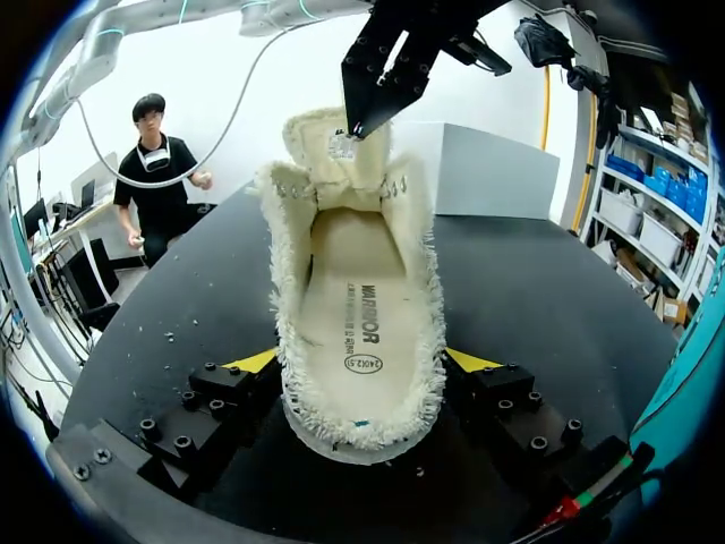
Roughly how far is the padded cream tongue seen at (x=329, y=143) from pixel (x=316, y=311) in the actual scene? 12.1 cm
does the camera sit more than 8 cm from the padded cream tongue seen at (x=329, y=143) yes
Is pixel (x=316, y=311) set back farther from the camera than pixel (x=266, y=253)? no
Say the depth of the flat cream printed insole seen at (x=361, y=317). 12.7 cm
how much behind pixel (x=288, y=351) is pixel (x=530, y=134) 91.9 cm
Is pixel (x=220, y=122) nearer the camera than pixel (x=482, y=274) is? no
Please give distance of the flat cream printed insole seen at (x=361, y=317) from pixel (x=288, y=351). 5.2 cm
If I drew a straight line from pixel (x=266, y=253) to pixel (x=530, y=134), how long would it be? 156.1 cm
